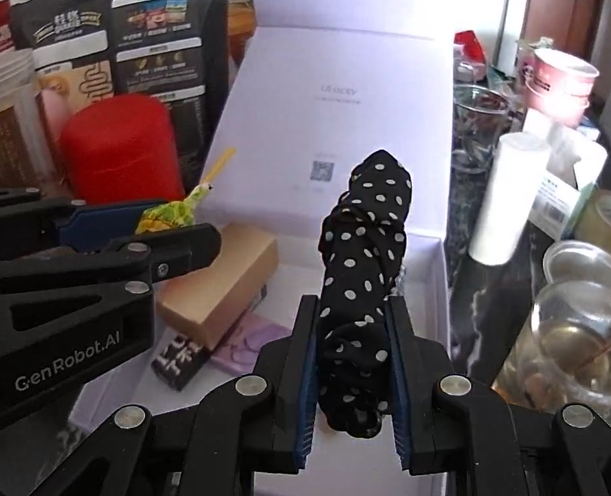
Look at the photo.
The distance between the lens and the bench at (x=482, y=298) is 344 mm.
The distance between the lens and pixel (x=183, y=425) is 73 mm.
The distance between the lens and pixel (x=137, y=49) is 330 mm.
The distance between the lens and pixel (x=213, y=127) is 402 mm.
